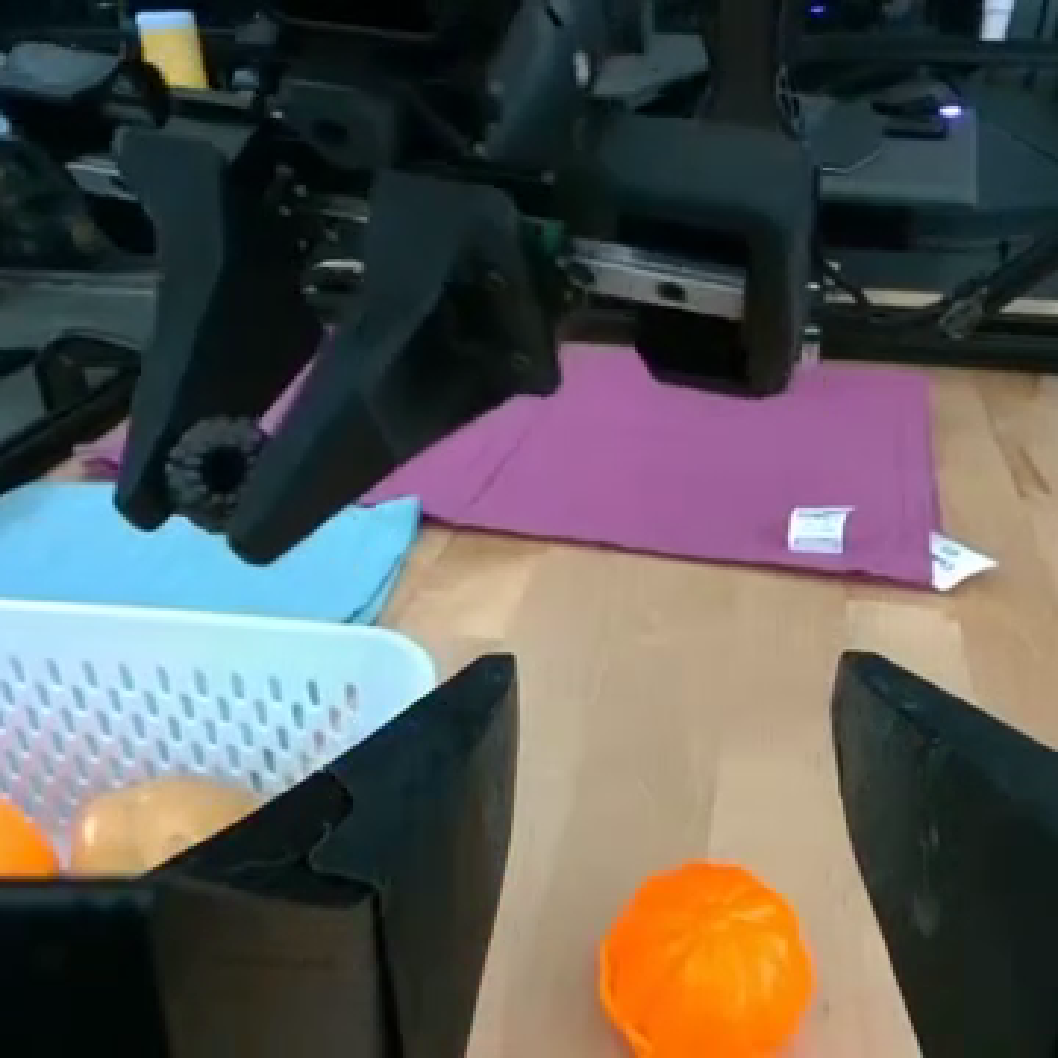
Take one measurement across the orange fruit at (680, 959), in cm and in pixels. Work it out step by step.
Physical size ≈ 5.4 cm
Endpoints: (598, 959), (812, 959)
Apparent size = 812 - 598 = 214 px
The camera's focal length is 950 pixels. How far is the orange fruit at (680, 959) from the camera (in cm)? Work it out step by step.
Depth = focal length × physical size / apparent size = 950 × 5.4 / 214 = 24.0 cm
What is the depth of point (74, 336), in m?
0.611
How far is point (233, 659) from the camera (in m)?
0.263
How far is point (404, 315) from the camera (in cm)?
17.8
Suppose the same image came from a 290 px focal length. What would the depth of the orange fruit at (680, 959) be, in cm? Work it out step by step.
Depth = focal length × physical size / apparent size = 290 × 5.4 / 214 = 7.3 cm
